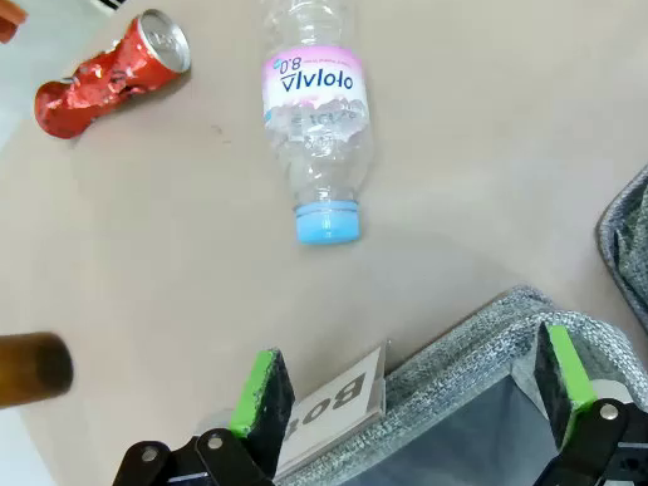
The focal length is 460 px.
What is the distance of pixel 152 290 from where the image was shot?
293 mm

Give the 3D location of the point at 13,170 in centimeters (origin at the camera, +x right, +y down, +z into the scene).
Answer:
(-29.1, -6.5, 35.2)

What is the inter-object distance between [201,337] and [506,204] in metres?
0.200

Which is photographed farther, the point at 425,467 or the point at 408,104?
the point at 408,104

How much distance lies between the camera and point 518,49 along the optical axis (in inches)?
9.15

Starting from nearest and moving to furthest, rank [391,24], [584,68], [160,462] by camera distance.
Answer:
[160,462]
[584,68]
[391,24]

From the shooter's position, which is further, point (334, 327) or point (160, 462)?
point (334, 327)

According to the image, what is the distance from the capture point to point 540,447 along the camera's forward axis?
0.210m

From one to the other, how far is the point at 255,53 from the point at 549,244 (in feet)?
0.710

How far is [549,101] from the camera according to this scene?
22.7 centimetres

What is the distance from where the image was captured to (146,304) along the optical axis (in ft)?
0.965

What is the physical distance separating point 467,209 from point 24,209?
0.359 m

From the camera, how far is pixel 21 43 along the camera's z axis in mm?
970

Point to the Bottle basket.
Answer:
[470,339]

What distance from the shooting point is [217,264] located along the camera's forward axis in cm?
27.9

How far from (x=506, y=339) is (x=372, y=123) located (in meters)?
0.150

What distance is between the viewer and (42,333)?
0.311 metres

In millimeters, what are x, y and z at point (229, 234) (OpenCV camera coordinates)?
(-59, -5, 278)
